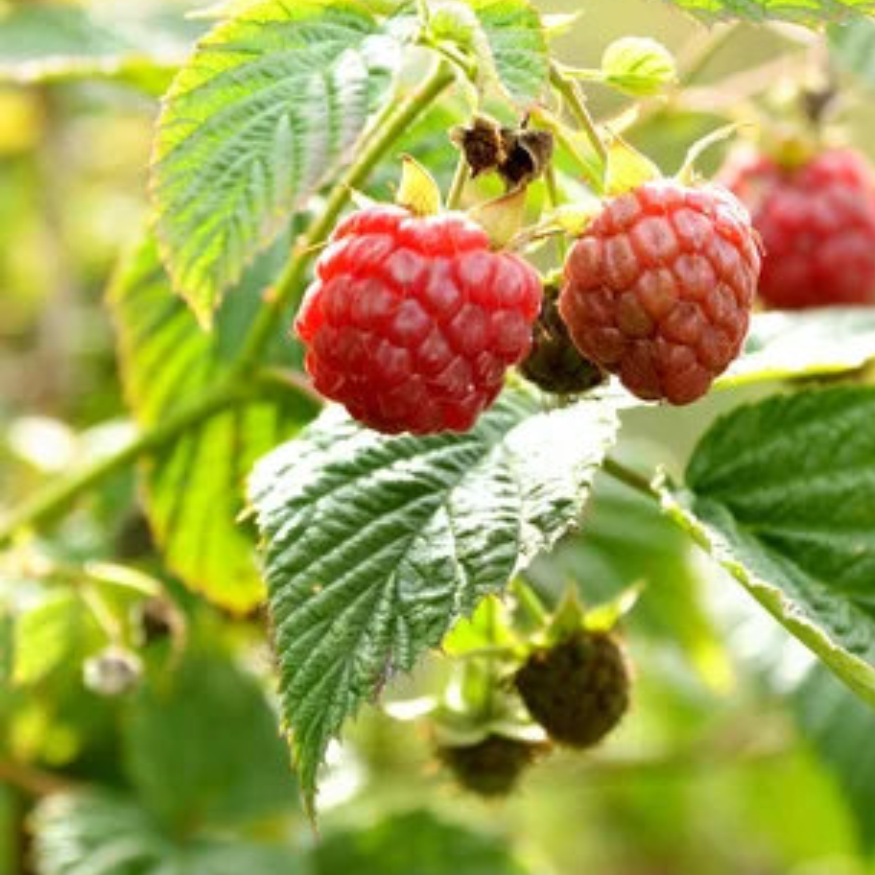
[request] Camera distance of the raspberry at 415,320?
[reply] Somewhere near 9 inches.
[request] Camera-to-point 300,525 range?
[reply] 10 inches.
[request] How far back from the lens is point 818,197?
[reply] Maybe 13 inches.
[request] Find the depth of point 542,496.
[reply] That's 10 inches.
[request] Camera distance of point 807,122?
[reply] I'd estimate 14 inches.
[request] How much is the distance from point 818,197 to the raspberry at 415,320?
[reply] That's roughly 4 inches.
